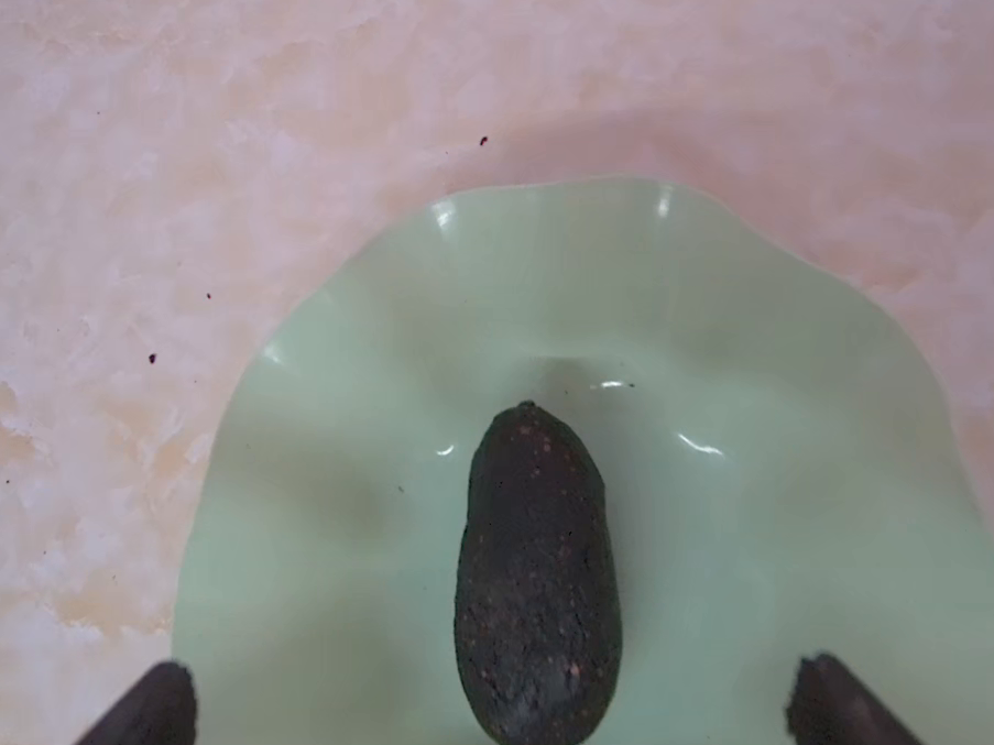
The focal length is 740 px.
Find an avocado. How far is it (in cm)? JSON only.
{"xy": [541, 632], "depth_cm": 20.7}
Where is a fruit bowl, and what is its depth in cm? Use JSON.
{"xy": [746, 394], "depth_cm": 23.7}
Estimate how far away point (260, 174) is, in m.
0.34
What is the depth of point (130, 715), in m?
0.08
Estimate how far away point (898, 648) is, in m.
0.19
